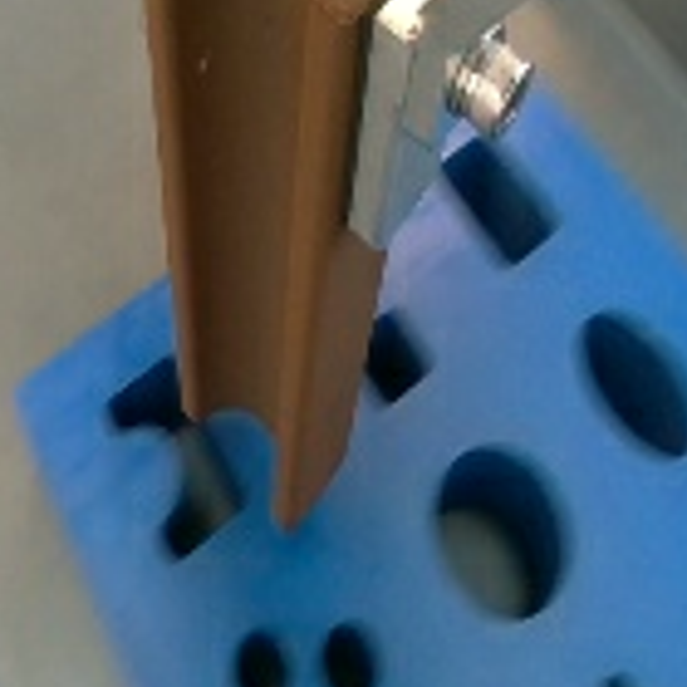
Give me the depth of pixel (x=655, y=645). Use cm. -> 26 centimetres
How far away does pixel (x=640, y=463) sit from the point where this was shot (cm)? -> 28 centimetres
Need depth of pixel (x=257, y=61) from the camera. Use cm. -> 14 centimetres
